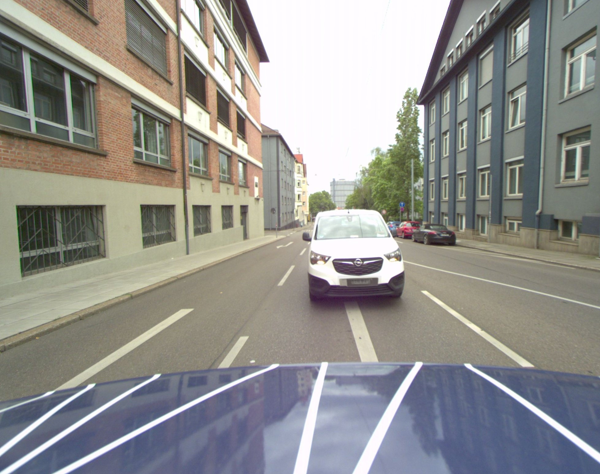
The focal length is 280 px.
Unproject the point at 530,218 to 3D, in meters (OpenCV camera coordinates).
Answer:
(11.70, -0.94, 13.05)

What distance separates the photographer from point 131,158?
984cm

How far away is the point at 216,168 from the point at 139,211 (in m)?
7.59

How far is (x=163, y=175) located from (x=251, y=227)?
1316 cm

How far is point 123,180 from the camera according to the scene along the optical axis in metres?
9.49

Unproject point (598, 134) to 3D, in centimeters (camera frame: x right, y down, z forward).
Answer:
(1148, -392, 951)

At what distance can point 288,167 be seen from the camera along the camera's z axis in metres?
48.1

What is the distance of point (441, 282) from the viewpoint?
22.6 ft

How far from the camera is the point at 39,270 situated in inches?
278

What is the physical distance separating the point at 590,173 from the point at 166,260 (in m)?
17.2

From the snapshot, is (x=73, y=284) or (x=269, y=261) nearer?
(x=73, y=284)

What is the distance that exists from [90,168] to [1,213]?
2.55 m

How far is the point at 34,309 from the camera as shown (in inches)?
236

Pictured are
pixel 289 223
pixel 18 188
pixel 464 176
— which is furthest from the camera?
pixel 289 223

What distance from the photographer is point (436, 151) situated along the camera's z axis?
2443cm

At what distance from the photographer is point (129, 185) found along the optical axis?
9.81m

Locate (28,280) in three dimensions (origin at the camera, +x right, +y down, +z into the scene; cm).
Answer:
(-599, 95, 688)

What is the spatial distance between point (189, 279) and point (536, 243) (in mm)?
15387

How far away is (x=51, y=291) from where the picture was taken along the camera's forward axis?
7.19 meters

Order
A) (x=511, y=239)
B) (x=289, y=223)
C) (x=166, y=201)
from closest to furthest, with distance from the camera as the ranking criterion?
(x=166, y=201) → (x=511, y=239) → (x=289, y=223)

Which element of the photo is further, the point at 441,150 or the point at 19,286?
the point at 441,150

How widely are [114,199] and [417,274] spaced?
31.1 feet

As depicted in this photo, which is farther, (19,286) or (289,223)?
(289,223)
